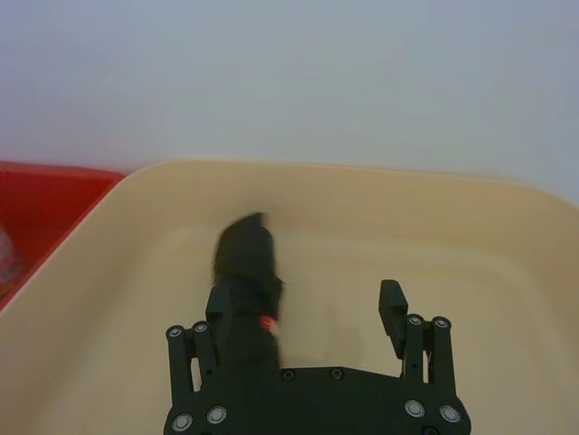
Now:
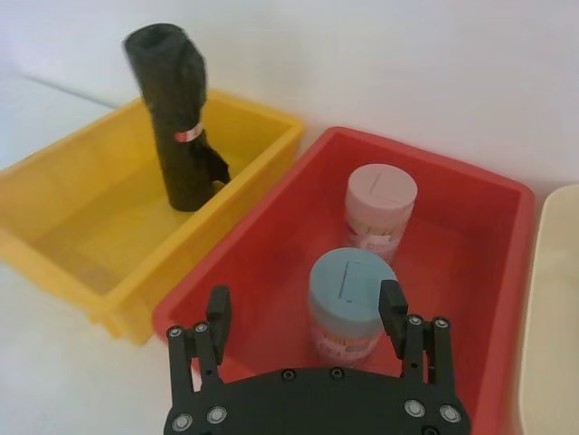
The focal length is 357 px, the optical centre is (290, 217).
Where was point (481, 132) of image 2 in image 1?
[75, 136]
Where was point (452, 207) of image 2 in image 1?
[85, 211]
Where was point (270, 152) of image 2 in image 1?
out of view
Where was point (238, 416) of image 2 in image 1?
on the gripper
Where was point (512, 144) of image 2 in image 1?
[104, 140]
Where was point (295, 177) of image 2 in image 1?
out of view
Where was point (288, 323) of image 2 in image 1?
out of view
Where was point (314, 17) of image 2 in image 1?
out of view
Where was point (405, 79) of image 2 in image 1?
out of view
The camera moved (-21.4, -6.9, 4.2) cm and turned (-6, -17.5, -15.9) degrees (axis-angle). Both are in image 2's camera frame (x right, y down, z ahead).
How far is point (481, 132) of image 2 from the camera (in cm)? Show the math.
Match in image 1: (75, 136)
Lens distortion: small
Corrected for the turn = (75, 136) rotated by (6, 17.5, 15.9) degrees = (230, 70)
Shift in x = 230 - 481 = -251 px
Pixels from centre = 230 - 290 = -60 px
Depth = (focal length · move right - pixels from centre · move ahead) / shift = (357 · (-21.4) - (-60) · 4.2) / (-251) = (-7639.8 - (-252)) / (-251) = -7387.8 / (-251) = 29.4 cm
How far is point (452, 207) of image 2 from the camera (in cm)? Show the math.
Match in image 1: (85, 211)
Lens distortion: small
Corrected for the turn = (85, 211) rotated by (6, 17.5, 15.9) degrees = (222, 140)
Shift in x = 222 - 452 = -230 px
Pixels from centre = 222 - 290 = -68 px
Depth = (focal length · move right - pixels from centre · move ahead) / shift = (357 · (-21.4) - (-68) · 4.2) / (-230) = (-7639.8 - (-285.6)) / (-230) = -7354.2 / (-230) = 32.0 cm
